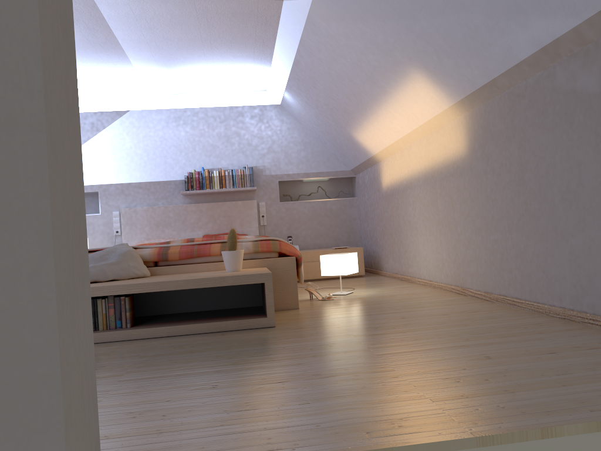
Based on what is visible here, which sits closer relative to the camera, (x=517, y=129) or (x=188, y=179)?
(x=517, y=129)

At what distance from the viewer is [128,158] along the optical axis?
6.42m

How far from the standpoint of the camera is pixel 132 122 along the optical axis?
6.44 metres

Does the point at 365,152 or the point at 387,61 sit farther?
the point at 365,152

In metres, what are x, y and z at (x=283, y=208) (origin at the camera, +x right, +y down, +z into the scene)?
(-0.21, -0.21, 6.63)

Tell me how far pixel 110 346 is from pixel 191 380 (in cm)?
99

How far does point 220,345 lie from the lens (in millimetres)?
2517

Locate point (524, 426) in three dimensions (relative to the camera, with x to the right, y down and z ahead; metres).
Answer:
(0.54, 0.48, 1.25)

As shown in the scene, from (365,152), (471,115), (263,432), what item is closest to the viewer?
(263,432)

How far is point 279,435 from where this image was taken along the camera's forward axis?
1310 millimetres

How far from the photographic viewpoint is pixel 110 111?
6.41 m

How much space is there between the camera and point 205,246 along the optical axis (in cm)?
364

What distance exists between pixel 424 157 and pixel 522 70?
5.24ft

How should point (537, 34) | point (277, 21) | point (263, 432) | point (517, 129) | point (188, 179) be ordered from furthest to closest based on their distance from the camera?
point (188, 179)
point (277, 21)
point (517, 129)
point (537, 34)
point (263, 432)

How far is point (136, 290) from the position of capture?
9.28 ft

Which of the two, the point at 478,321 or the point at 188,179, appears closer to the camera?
the point at 478,321

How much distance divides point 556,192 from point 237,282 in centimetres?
171

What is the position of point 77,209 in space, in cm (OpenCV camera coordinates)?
(-46, -3, 108)

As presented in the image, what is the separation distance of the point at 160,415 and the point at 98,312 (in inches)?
60.1

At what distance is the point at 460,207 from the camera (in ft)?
12.1

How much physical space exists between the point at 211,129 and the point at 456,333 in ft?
15.9

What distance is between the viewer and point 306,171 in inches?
263

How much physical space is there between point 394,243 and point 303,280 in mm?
1882
